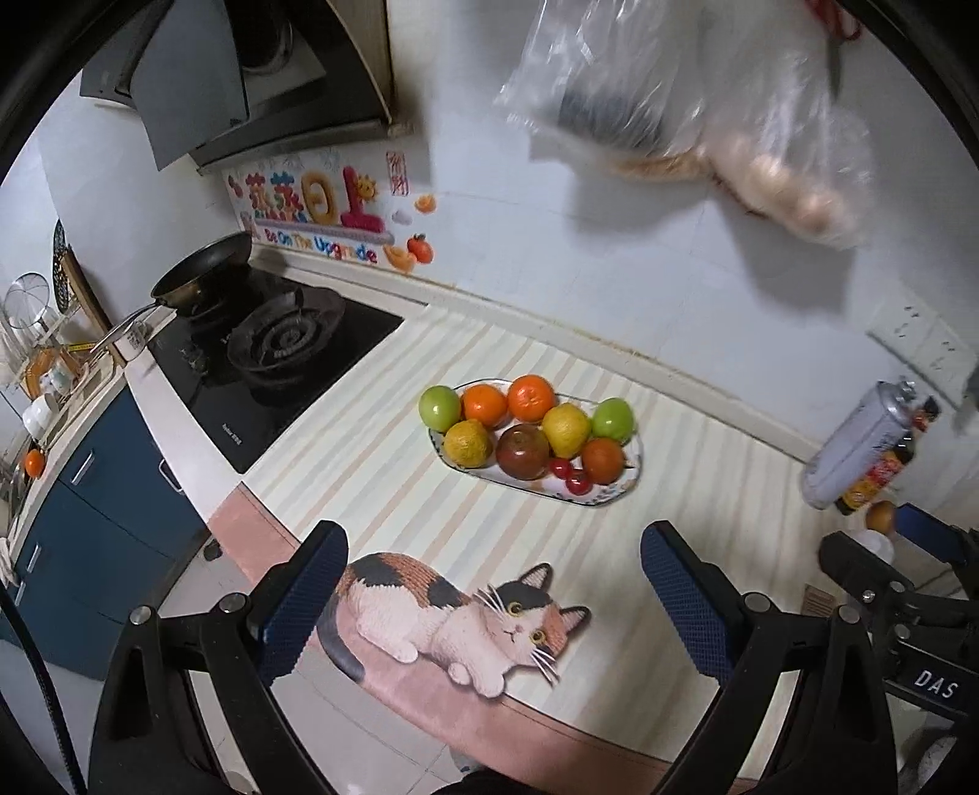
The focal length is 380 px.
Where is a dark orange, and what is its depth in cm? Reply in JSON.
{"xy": [532, 399], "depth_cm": 47.1}
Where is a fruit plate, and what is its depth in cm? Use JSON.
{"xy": [552, 487], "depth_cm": 44.2}
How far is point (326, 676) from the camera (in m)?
0.876
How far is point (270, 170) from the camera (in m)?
0.644
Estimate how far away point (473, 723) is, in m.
0.284
